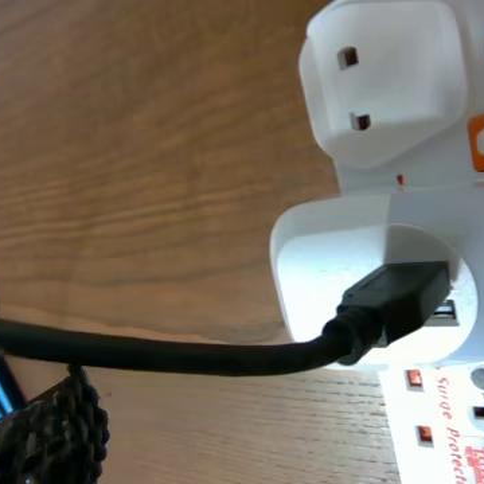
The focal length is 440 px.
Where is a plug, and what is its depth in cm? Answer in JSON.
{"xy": [381, 55], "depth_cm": 12.7}
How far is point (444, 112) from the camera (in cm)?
12.3
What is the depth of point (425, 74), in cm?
12.3
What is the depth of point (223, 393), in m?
0.24
